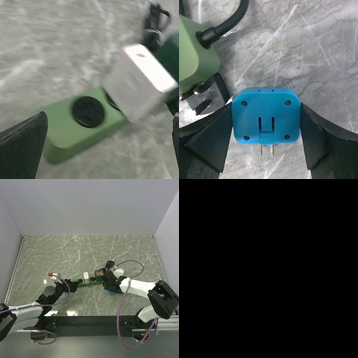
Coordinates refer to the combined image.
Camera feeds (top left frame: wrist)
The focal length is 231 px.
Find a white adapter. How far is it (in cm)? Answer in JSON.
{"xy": [139, 80], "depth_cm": 21.1}
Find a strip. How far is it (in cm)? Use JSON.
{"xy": [84, 124], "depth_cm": 21.5}
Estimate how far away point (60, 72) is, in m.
0.273
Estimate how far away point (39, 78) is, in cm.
25.3
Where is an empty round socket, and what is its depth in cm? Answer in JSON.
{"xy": [88, 111], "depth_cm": 22.5}
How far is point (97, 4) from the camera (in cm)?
37.4
